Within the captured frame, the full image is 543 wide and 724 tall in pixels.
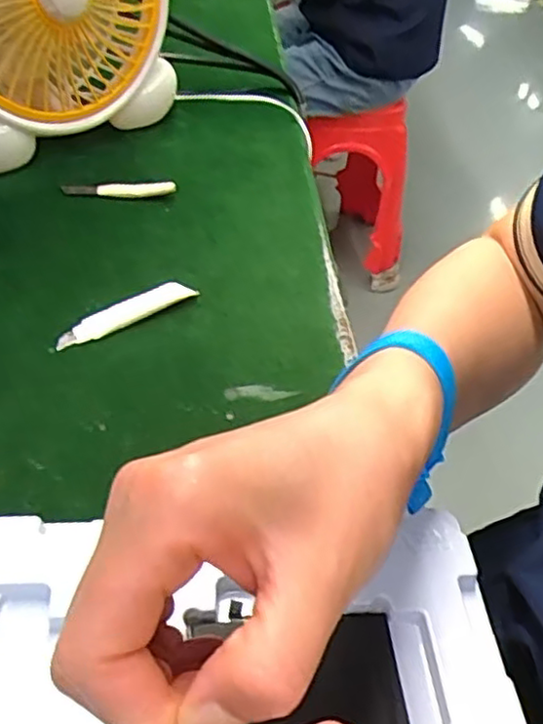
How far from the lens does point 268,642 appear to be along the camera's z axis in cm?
16.5

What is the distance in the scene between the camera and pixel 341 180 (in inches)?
71.45

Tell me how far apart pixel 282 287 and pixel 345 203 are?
1456mm

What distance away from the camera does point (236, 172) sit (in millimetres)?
568

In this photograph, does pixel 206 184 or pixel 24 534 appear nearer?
pixel 24 534

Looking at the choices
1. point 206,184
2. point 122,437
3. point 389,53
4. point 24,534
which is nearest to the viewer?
point 24,534

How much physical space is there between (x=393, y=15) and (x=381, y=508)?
1230 millimetres

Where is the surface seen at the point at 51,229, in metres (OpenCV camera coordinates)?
(-0.160, -0.096, 0.486)

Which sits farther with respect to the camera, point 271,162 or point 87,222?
point 271,162

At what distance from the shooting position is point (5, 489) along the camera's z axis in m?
0.332

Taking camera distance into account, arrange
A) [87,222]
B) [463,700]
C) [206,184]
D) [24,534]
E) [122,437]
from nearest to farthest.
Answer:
[463,700]
[24,534]
[122,437]
[87,222]
[206,184]

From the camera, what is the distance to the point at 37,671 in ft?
0.873

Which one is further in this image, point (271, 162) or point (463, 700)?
point (271, 162)

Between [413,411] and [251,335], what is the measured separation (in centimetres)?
21.2

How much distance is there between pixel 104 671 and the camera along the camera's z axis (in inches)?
6.29

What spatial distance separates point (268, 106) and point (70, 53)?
0.602 ft

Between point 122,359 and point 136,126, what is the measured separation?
296mm

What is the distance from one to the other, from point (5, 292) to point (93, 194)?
12.4cm

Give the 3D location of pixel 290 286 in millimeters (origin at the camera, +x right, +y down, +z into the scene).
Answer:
(13, -52, 461)

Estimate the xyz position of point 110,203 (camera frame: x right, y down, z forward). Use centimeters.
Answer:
(-12.4, -12.2, 51.6)

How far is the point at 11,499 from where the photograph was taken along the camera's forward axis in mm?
330

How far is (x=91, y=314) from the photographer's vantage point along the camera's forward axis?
415 mm

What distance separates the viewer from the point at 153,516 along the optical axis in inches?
6.54
